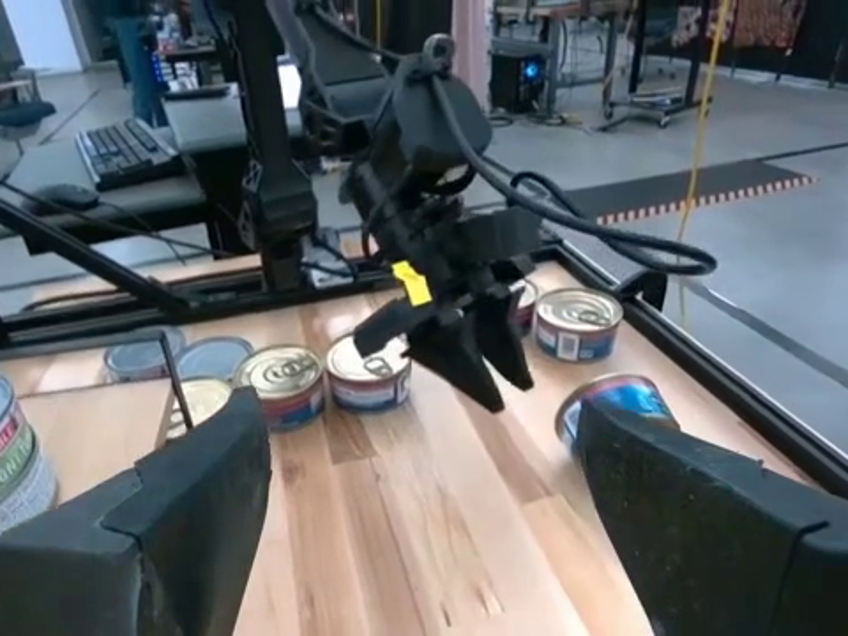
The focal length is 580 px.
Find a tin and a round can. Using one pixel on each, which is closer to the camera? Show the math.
Tin: pixel (371, 378), depth ≈ 53.1 cm
Round can: pixel (578, 315), depth ≈ 59.0 cm
Comparison: 53.1 < 59.0
Closer to the camera: tin
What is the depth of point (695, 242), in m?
2.71
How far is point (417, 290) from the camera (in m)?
0.37
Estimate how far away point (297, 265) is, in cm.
73.3
